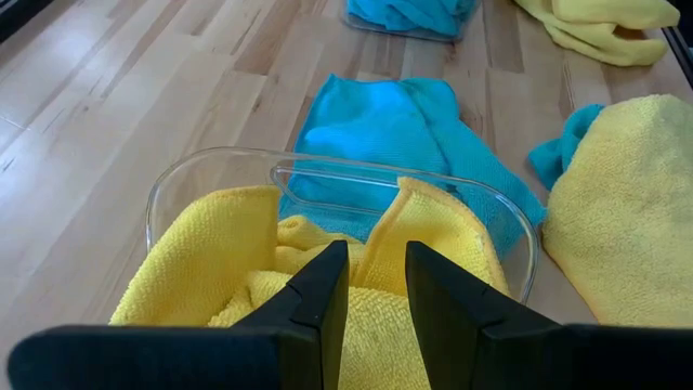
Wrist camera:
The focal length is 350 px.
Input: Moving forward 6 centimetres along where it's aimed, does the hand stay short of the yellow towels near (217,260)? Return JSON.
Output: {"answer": false}
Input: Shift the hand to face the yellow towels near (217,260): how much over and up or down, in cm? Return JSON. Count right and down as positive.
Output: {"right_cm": -6.9, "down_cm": 2.4}
